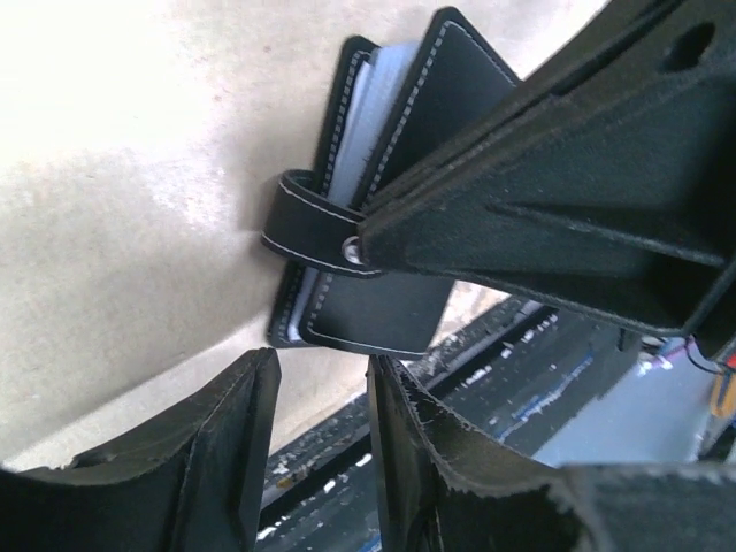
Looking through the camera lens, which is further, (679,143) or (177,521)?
(679,143)

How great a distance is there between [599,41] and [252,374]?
0.336 feet

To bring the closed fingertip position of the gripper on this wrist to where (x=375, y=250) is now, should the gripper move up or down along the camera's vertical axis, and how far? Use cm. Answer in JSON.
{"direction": "up", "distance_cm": 3.2}

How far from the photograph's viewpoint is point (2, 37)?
0.097 m

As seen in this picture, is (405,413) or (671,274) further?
(671,274)

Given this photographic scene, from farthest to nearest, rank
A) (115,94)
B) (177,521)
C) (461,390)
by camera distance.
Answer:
(461,390) → (115,94) → (177,521)

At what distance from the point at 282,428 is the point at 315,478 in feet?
0.130

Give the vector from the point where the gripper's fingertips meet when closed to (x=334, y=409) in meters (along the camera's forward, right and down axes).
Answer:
(0.061, -0.001, 0.031)

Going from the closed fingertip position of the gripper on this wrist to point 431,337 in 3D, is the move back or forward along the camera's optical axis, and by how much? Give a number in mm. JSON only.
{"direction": "forward", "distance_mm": 46}

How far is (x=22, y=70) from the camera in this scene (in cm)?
10.1

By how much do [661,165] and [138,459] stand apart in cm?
10.9

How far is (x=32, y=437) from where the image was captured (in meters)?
0.129

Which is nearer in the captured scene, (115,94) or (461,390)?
(115,94)

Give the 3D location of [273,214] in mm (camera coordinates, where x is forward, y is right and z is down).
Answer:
(141, -27, -18)

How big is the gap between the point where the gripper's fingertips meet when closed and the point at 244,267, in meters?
0.038

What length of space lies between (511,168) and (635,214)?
0.097ft

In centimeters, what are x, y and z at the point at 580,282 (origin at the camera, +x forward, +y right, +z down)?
(12.3, 5.2, 0.2)

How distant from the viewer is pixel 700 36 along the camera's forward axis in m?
0.081

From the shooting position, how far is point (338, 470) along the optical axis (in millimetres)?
223

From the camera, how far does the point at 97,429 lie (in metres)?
0.140

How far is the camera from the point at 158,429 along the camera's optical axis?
0.084 m

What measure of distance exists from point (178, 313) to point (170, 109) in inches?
2.27

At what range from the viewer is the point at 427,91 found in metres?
0.147

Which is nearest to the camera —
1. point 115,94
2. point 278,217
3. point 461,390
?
point 115,94

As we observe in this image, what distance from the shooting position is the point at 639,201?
108mm

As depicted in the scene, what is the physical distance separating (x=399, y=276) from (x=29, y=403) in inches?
4.52

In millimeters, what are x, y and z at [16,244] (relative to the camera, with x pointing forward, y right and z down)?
(111, -82, -7)
